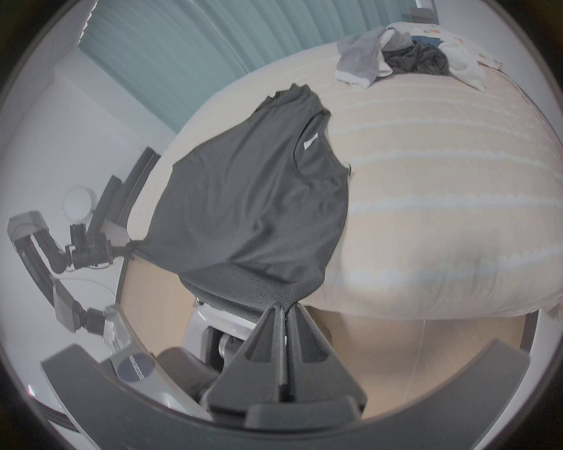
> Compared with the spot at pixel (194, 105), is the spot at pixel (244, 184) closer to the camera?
yes
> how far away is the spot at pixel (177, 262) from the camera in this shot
27.0 cm
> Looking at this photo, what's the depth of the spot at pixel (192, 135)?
66.7 cm
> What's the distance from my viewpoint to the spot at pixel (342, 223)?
16.6 cm
